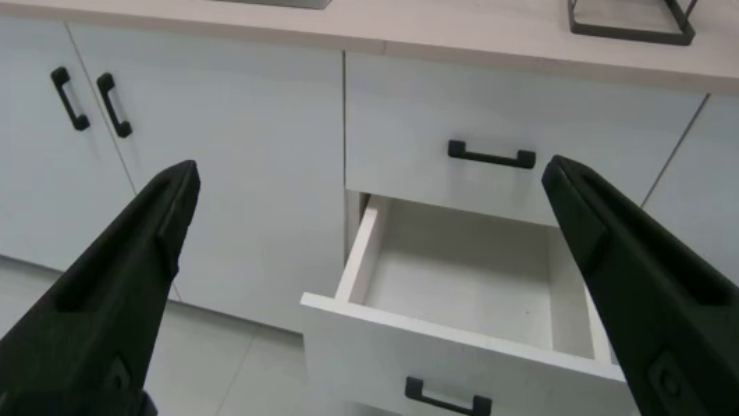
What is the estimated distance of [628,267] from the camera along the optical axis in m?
0.100

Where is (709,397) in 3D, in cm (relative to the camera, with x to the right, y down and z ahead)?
(5.4, 3.0, 7.6)

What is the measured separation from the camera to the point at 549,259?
0.790 metres

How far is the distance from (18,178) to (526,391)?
3.023 ft

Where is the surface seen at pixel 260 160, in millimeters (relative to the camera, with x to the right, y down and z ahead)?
(-157, -67, 652)

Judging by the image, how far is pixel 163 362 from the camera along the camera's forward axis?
3.207 feet

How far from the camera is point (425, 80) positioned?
0.518 meters

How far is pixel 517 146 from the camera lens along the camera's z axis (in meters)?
0.552

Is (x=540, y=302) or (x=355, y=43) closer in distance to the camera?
(x=355, y=43)

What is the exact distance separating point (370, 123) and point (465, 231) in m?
0.341

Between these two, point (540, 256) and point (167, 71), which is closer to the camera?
point (167, 71)

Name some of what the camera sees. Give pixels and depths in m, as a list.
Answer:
- open drawer [457, 287]: 0.751 m

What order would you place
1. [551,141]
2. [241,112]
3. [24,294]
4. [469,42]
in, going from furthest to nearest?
[24,294] → [241,112] → [551,141] → [469,42]

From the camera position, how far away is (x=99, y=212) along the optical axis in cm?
82.5

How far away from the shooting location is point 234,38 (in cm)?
51.7

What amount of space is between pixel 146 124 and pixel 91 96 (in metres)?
0.089

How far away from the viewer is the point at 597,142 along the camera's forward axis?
0.528m

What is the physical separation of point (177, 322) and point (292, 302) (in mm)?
351
